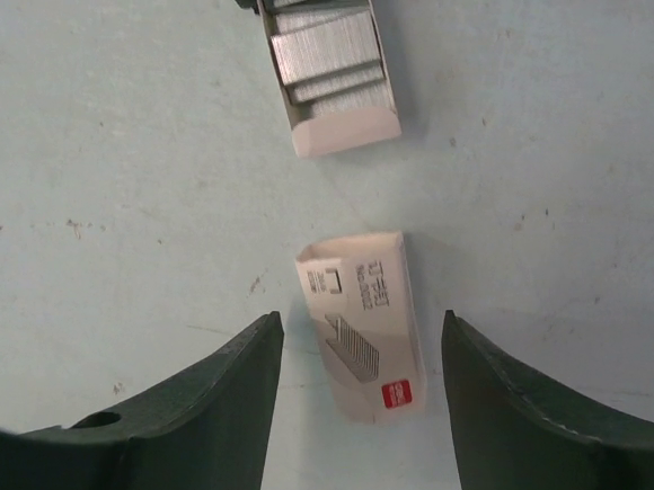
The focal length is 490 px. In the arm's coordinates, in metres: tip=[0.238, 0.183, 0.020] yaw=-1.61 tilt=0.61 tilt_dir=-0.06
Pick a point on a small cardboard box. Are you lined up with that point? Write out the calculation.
Small cardboard box: at (352, 267)
Going straight down, the gripper lands at: (359, 325)
Error right in the picture ≈ -0.003 m
Error up in the picture ≈ 0.022 m
Picture right, in the arm's axes = (cos(yaw), sin(yaw)) = (cos(-1.61), sin(-1.61)) = (-0.039, -0.999)
Picture up, in the arm's axes = (-sin(yaw), cos(yaw)) = (0.999, -0.039)
Move = error right × picture right + error up × picture up = -0.003 × (-0.039, -0.999) + 0.022 × (0.999, -0.039) = (0.022, 0.002) m
New position = tip + move = (0.238, 0.183) + (0.022, 0.002) = (0.260, 0.185) m
Length of the move = √(0.022² + 0.002²) = 0.022 m
Lined up (within 0.02 m)? 0.022 ≥ 0.02, so no
